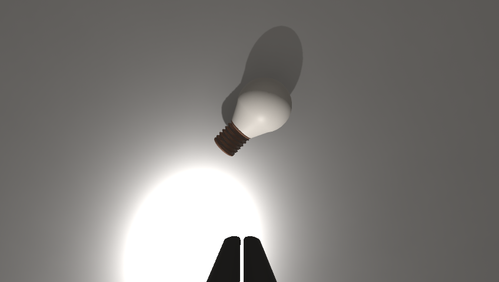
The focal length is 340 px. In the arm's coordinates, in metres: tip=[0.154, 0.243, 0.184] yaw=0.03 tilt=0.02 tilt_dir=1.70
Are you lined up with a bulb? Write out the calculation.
Bulb: pixel (255, 113)
Going straight down, the gripper lands at: (243, 111)
Gap right in the image ~ 0.010 m
Gap up in the image ~ 0.001 m
Image right, in the arm's axes = (cos(yaw), sin(yaw)) = (cos(0.03), sin(0.03)) = (1.000, 0.030)
Image up, in the arm's axes = (-sin(yaw), cos(yaw)) = (-0.030, 1.000)
Move = gap right * image right + gap up * image up = 0.010 * (1.000, 0.030) + 0.001 * (-0.030, 1.000) = (0.010, 0.001) m
New position = tip + move = (0.154, 0.243) + (0.010, 0.001) = (0.164, 0.244) m
Length of the move = sqrt(0.010**2 + 0.001**2) = 0.010 m
Lined up (within 0.02 m)? 0.010 < 0.02, so yes
